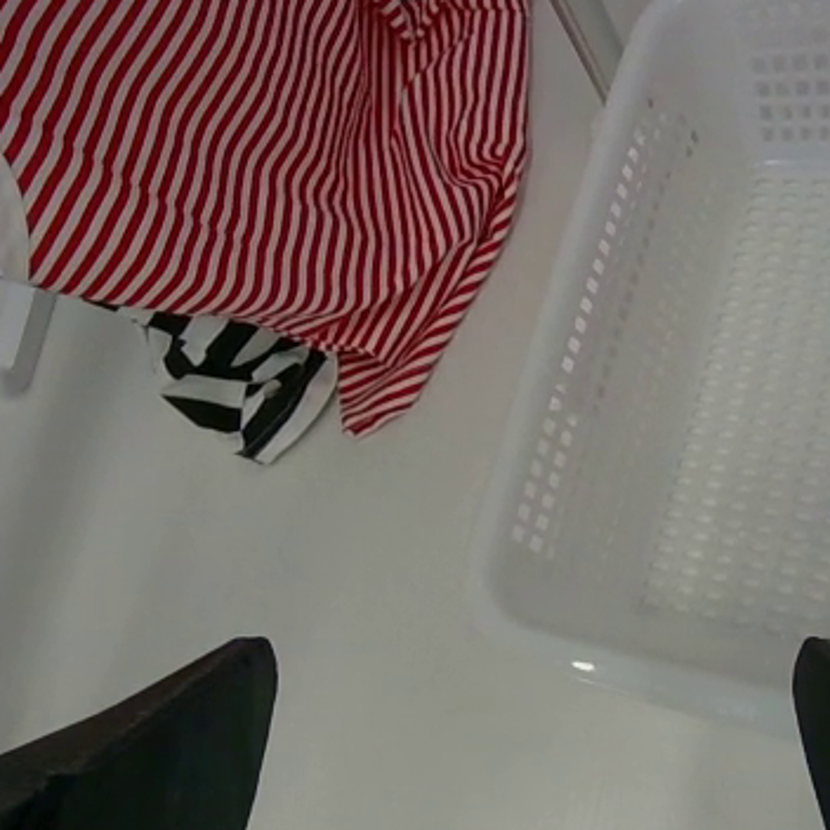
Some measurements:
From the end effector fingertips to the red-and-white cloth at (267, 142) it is 43 centimeters.
